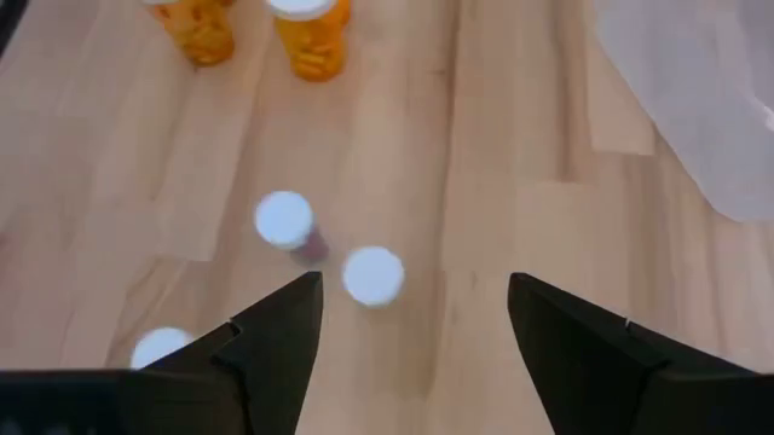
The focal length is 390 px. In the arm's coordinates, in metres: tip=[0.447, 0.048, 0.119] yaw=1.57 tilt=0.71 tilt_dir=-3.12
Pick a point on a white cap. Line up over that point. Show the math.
White cap: at (371, 272)
Where the gripper would land: (406, 326)
Offset right in the picture ≈ -0.017 m
Offset up in the picture ≈ 0.018 m
Picture right, in the arm's axes = (cos(yaw), sin(yaw)) = (cos(1.57), sin(1.57)) = (0.001, 1.000)
Picture up, in the arm's axes = (-sin(yaw), cos(yaw)) = (-1.000, 0.001)
Move = offset right * picture right + offset up * picture up = -0.017 * (0.001, 1.000) + 0.018 * (-1.000, 0.001) = (-0.018, -0.017) m
Goal = tip + move = (0.447, 0.048) + (-0.018, -0.017) = (0.429, 0.031) m
Length of the move = sqrt((-0.018)^2 + (-0.017)^2) = 0.025 m
Lined up to begin with (within 0.02 m)? 0.025 >= 0.02, so no
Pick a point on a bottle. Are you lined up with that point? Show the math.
Bottle: at (195, 19)
Where the gripper would land: (406, 326)
Offset right in the picture ≈ -0.131 m
Offset up in the picture ≈ 0.184 m
Picture right, in the arm's axes = (cos(yaw), sin(yaw)) = (cos(1.57), sin(1.57)) = (0.001, 1.000)
Picture up, in the arm's axes = (-sin(yaw), cos(yaw)) = (-1.000, 0.001)
Move = offset right * picture right + offset up * picture up = -0.131 * (0.001, 1.000) + 0.184 * (-1.000, 0.001) = (-0.184, -0.131) m
Goal = tip + move = (0.447, 0.048) + (-0.184, -0.131) = (0.263, -0.083) m
Length of the move = sqrt((-0.184)^2 + (-0.131)^2) = 0.226 m
Lined up (within 0.02 m)? 0.226 >= 0.02, so no
